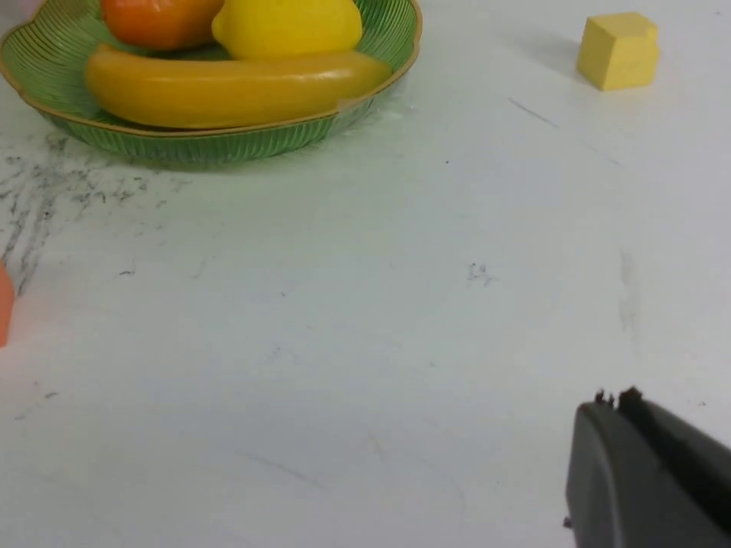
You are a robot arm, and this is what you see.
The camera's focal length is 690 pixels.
Prompt: Can you tell how far pixel (172, 245) is from the camera (cm)? Digits only.
Response: 32.7

Prompt: Say how far pixel (172, 245) is from pixel (199, 414). Measure in cm. Digits only.
Response: 10.2

Prompt: What's the camera depth reading for pixel (585, 241) (cm)? Digits only.
Response: 33.0

Prompt: How far away does pixel (390, 160) sit from the point where this was shot (cm)? Digits only.
Response: 38.1

Prompt: What depth does the camera see pixel (62, 332) at (cm)? Digits only.
Response: 28.6

